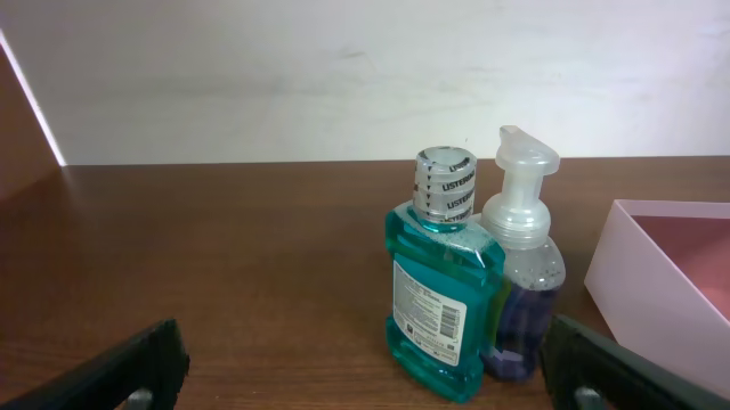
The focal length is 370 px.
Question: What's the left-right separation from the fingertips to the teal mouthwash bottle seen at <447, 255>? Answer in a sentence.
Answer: Lining my fingers up with the teal mouthwash bottle seen at <447, 255> takes a sideways move of 0.044m right.

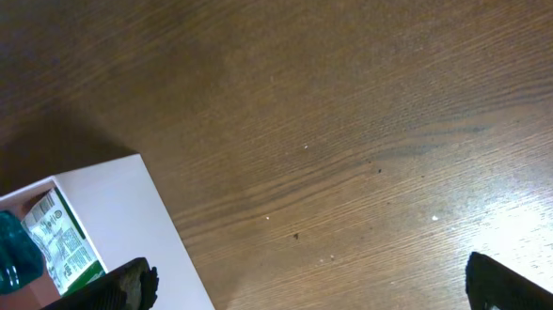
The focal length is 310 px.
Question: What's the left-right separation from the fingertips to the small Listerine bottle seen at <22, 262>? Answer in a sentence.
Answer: Lining my fingers up with the small Listerine bottle seen at <22, 262> takes a sideways move of 0.272m left.

